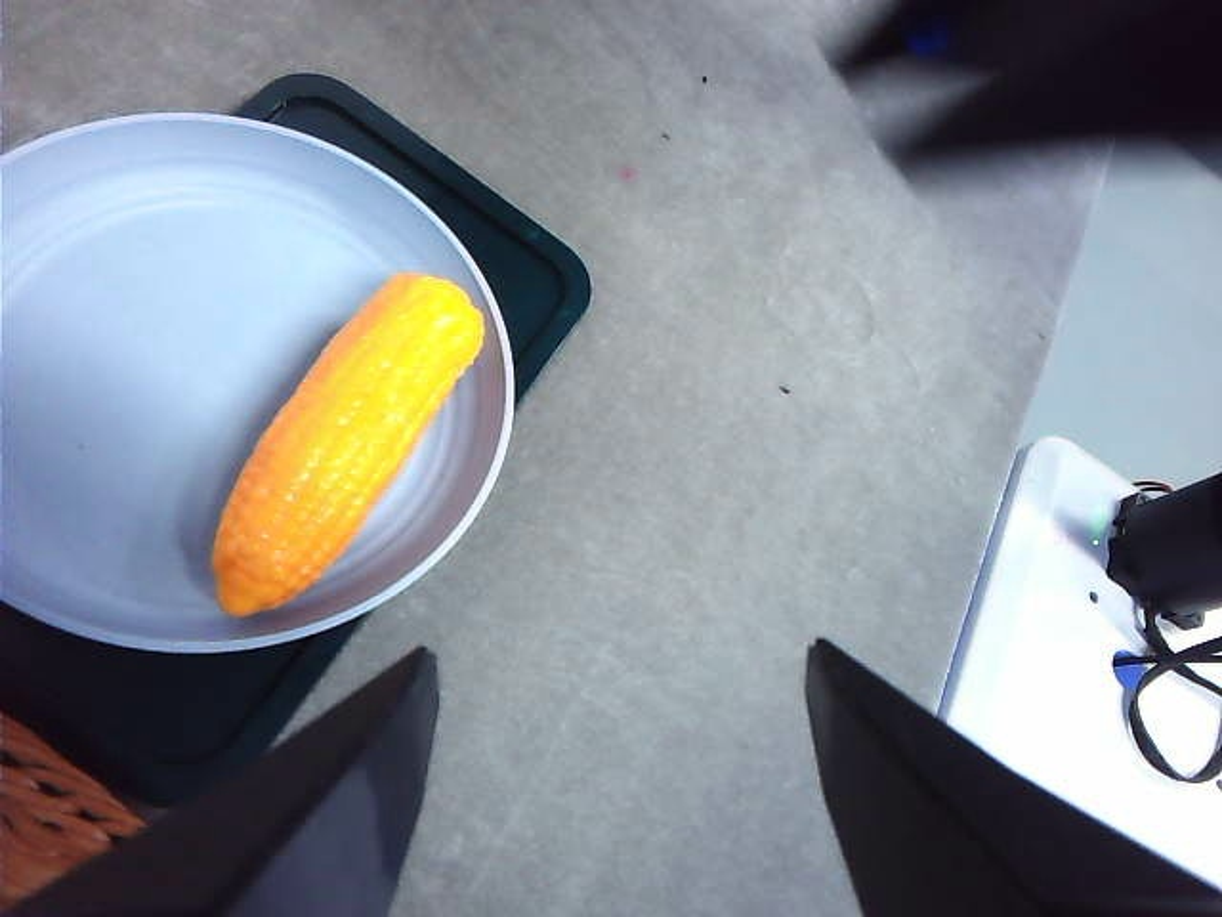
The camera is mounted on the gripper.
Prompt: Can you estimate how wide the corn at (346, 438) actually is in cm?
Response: About 4.3 cm

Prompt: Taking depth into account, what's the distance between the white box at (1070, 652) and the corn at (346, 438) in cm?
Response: About 35.6 cm

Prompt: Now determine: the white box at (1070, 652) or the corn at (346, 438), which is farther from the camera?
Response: The white box

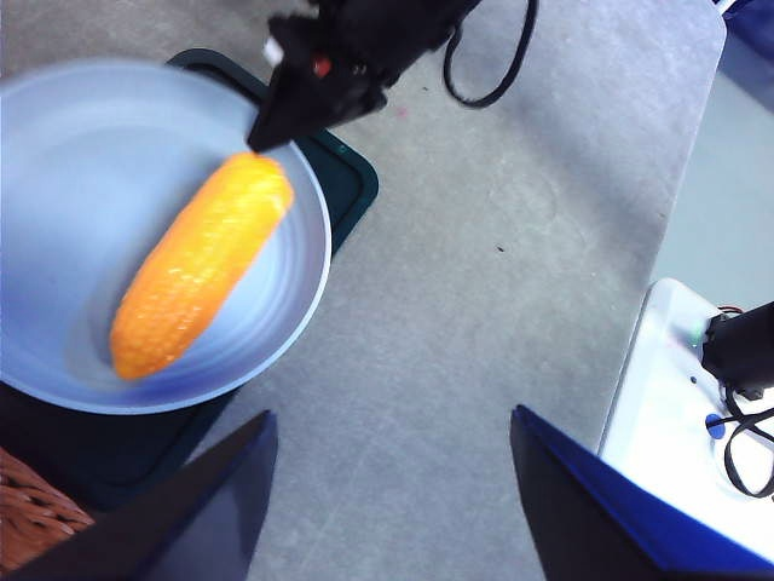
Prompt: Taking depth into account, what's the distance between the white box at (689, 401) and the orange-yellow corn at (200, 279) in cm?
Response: About 37.8 cm

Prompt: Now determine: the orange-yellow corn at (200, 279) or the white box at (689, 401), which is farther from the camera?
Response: The white box

